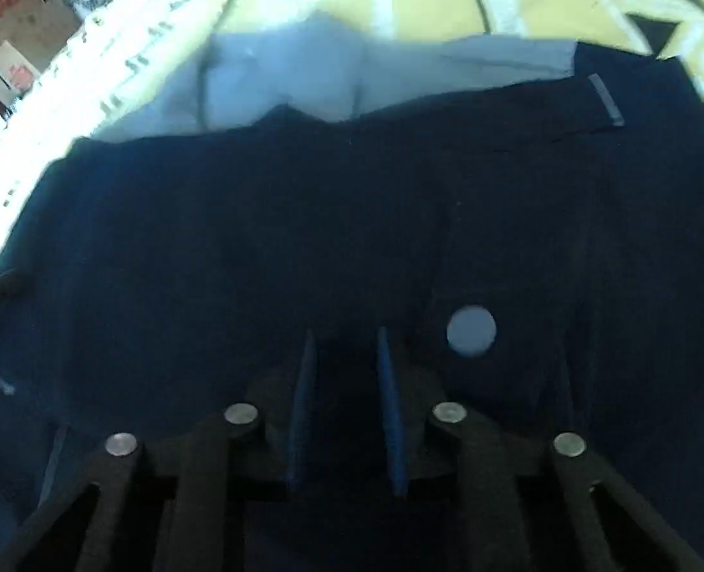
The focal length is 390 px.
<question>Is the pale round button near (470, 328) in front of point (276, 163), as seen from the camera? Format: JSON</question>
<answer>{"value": true}</answer>
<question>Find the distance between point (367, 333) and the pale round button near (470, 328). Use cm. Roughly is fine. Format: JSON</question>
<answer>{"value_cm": 3}</answer>
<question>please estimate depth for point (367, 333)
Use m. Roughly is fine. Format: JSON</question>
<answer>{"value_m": 0.13}</answer>
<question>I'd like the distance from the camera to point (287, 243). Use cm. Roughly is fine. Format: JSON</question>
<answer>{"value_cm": 15}</answer>
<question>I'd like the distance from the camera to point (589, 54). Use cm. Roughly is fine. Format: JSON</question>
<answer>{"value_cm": 15}</answer>
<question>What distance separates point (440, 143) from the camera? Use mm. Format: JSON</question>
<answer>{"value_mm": 155}</answer>
